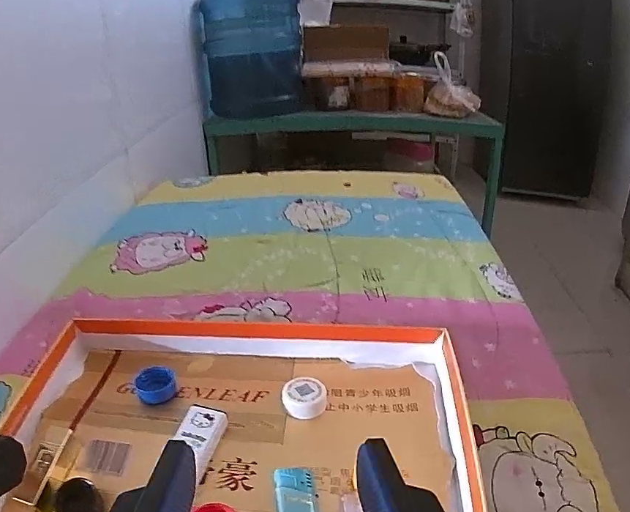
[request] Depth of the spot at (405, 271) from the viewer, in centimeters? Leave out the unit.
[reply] 46
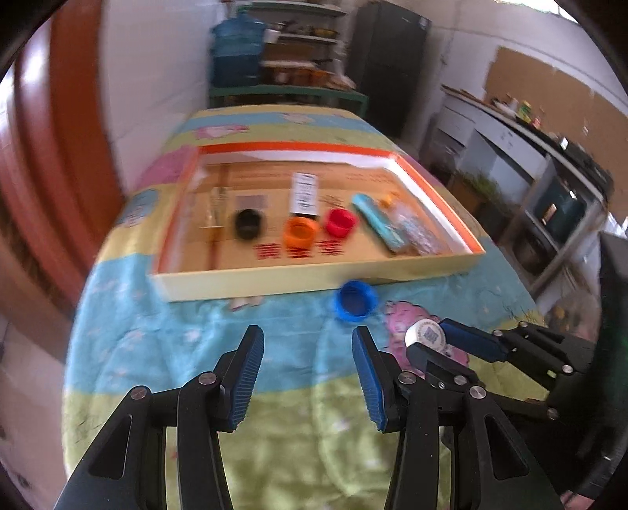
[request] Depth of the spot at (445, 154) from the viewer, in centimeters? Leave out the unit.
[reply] 136
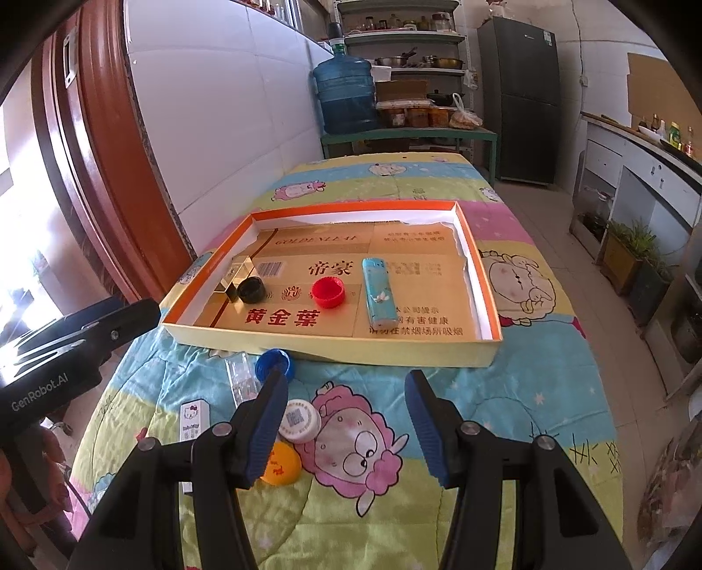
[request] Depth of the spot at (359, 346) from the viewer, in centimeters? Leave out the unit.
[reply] 18
